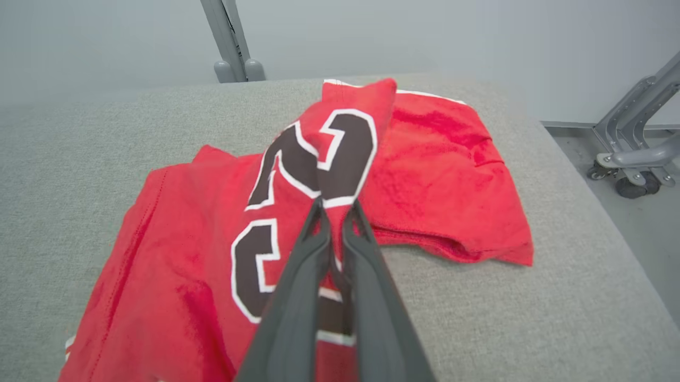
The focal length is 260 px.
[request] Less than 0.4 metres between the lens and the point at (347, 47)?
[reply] No.
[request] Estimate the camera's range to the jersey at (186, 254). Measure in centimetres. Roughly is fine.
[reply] Approx. 17 centimetres.
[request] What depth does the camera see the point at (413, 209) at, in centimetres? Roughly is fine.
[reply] Approx. 18 centimetres.
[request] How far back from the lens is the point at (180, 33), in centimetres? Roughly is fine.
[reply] Approx. 53 centimetres.
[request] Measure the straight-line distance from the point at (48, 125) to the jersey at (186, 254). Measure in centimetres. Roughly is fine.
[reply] Approx. 29 centimetres.
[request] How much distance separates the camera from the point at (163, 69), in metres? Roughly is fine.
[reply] Approx. 0.58 metres.
